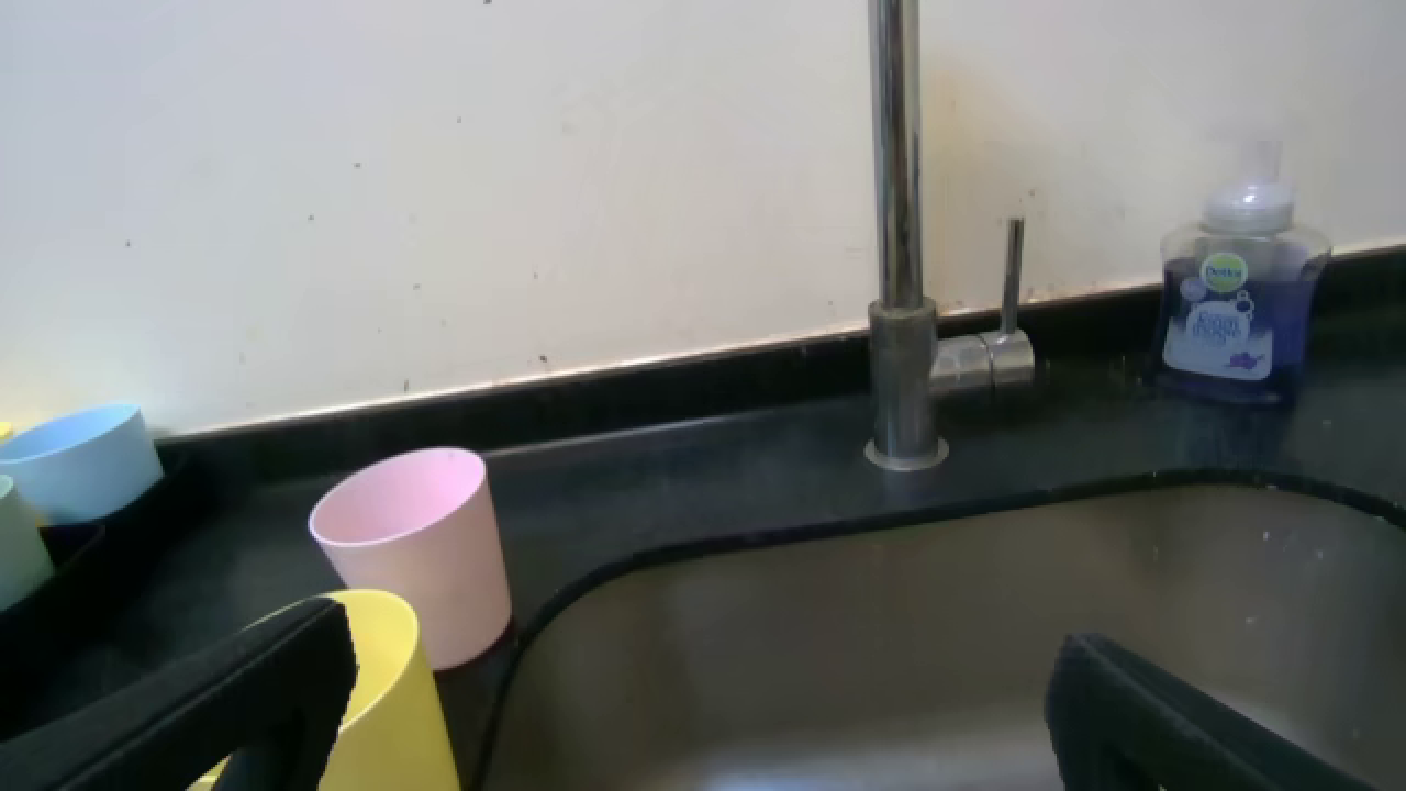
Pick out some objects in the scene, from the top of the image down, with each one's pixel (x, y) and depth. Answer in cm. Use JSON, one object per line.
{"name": "soap dispenser bottle", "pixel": [1240, 280], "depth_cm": 43.4}
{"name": "metal faucet", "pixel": [910, 368], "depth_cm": 40.4}
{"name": "light blue cup", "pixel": [91, 464], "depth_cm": 43.4}
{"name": "pink cup", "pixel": [418, 526], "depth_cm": 35.0}
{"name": "sink basin", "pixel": [919, 655], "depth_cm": 42.6}

